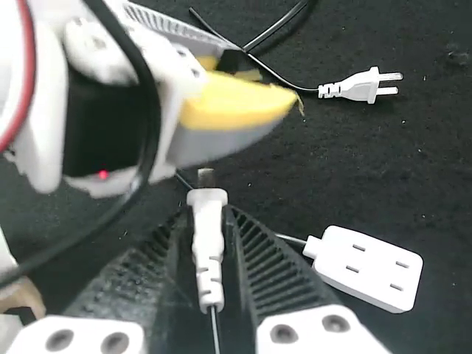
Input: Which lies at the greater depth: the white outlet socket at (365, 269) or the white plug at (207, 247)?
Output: white outlet socket
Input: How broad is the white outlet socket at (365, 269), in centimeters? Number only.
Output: 3.2
